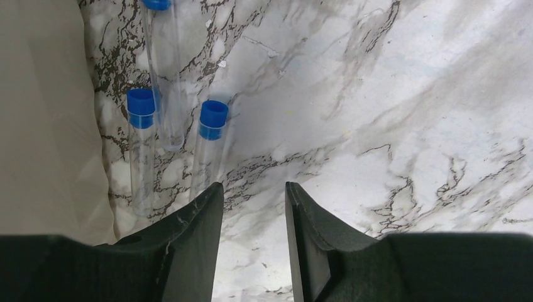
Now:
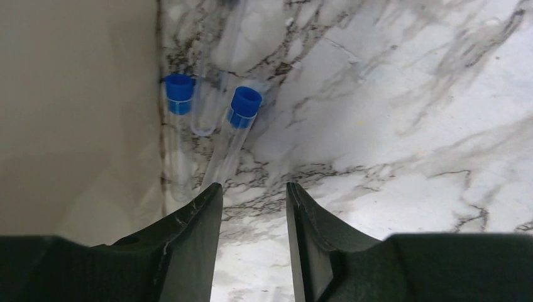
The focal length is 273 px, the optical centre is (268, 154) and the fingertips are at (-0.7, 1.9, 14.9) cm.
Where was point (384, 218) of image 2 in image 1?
[328, 200]
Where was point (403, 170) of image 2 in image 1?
[334, 151]
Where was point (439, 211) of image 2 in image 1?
[373, 186]
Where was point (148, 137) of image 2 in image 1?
[87, 151]
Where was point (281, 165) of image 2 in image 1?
[225, 163]
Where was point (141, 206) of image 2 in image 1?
[87, 225]
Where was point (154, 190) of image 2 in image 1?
[102, 208]
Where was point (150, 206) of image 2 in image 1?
[99, 224]
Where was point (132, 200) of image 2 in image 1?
[78, 220]
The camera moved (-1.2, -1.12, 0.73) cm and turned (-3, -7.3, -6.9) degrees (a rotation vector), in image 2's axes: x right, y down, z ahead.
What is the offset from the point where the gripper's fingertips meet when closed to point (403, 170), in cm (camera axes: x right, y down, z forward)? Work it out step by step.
Same point in image 1: (334, 151)
Lens distortion: small
Corrected for the turn = (334, 151) rotated by (3, 7.3, 6.9) degrees = (373, 147)
Disparity in x = 373 - 403 = -30 px
Pixels from centre = 373 - 268 = 105 px
Depth = (focal length × move right - pixels from centre × move ahead) / disparity = (273 × (-1.2) - 105 × 0.73) / (-30) = (-327.6 - 76.65) / (-30) = -404.25 / (-30) = 13.5 cm
Right of the camera = (x - centre x) × depth / focal length = (403 - 268) × 13.5 / 273 = 6.7 cm
Down from the camera = (y - centre y) × depth / focal length = (170 - 154) × 13.5 / 273 = 0.8 cm
From the fingertips = (right, down, depth) - fingertips = (6.7, 0.8, 13.5) - (-0.7, 1.9, 14.9) = (7.4, -1.1, -1.4) cm
Would closing now pinch that exact spot? no
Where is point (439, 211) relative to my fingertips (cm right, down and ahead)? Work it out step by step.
Same point in image 1: (373, 186)
Lens distortion: small
Corrected for the turn = (373, 186) rotated by (3, 7.3, 6.9) degrees = (410, 188)
Disparity in x = 410 - 439 = -29 px
Pixels from centre = 410 - 268 = 142 px
Depth = (focal length × move right - pixels from centre × move ahead) / disparity = (273 × (-1.2) - 142 × 0.73) / (-29) = (-327.6 - 103.66) / (-29) = -431.26 / (-29) = 14.9 cm
Right of the camera = (x - centre x) × depth / focal length = (439 - 268) × 14.9 / 273 = 9.3 cm
Down from the camera = (y - centre y) × depth / focal length = (211 - 154) × 14.9 / 273 = 3.1 cm
From the fingertips = (right, down, depth) - fingertips = (9.3, 3.1, 14.9) - (-0.7, 1.9, 14.9) = (10.0, 1.2, 0.0) cm
Would closing now pinch that exact spot? no
